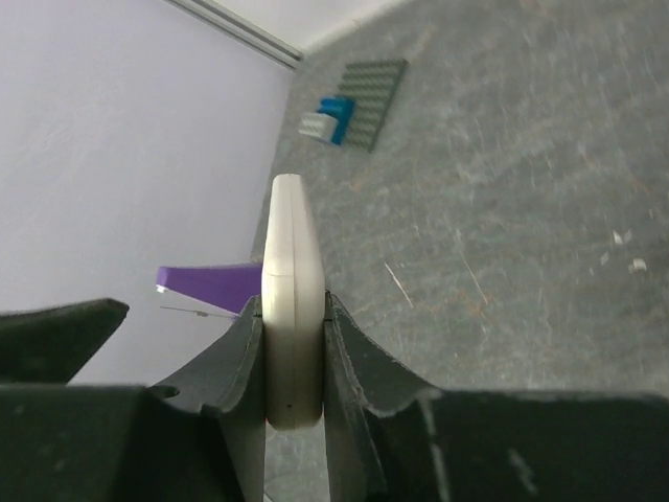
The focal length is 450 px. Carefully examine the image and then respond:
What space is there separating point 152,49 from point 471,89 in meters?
0.537

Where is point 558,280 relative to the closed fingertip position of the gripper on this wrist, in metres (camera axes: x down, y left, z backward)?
(0.007, -0.194, -0.232)

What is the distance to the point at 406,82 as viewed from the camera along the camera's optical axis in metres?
0.590

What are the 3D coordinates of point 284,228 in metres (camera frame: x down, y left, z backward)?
(-0.007, 0.015, -0.132)

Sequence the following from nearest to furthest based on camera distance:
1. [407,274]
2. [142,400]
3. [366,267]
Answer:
[142,400] → [407,274] → [366,267]

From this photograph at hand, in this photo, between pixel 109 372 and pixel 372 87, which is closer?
pixel 372 87

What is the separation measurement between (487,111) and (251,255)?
0.493 m

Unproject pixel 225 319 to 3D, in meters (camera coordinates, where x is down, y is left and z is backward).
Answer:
(0.129, 0.207, -0.836)

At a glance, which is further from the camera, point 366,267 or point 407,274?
point 366,267

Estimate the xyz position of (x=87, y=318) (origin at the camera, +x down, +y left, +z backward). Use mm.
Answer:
(32, 118, -205)

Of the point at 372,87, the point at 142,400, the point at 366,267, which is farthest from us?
the point at 372,87

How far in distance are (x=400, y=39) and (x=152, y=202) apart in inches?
18.43

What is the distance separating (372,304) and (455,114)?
234mm

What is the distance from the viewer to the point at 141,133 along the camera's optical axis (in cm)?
73.2

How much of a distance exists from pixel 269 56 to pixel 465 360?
69.3 centimetres

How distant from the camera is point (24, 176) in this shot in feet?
2.081

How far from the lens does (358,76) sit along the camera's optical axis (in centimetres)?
66.2

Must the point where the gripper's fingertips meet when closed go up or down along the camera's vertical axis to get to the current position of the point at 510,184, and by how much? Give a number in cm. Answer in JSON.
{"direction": "up", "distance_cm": 8.0}

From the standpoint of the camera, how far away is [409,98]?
0.577 m

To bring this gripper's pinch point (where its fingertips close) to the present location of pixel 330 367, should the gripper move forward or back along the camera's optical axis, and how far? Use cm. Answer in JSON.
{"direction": "back", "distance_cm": 5.5}

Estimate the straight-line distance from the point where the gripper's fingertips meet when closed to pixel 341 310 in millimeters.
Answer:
26

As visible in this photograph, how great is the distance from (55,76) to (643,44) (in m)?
0.731

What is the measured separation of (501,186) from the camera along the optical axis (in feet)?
1.453

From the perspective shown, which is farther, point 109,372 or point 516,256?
point 109,372

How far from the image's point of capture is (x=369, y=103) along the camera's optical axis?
0.627 m

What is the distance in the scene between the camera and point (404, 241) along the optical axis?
0.526 metres

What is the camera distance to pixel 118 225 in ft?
2.355
